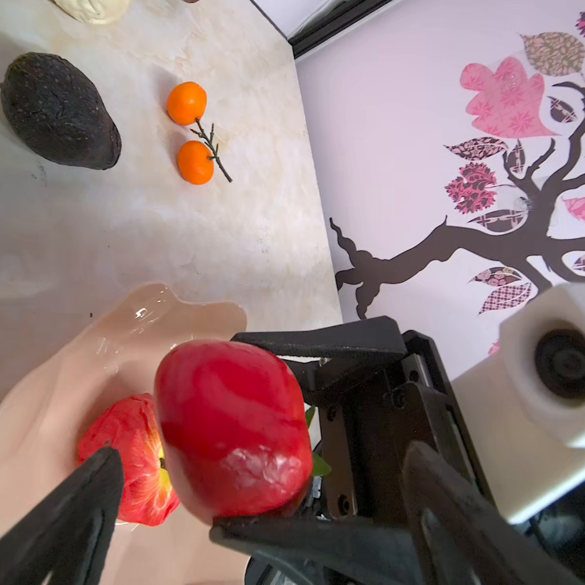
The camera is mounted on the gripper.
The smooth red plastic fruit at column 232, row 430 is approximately 4.6 centimetres in width.
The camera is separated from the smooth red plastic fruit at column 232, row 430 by 9.6 centimetres.
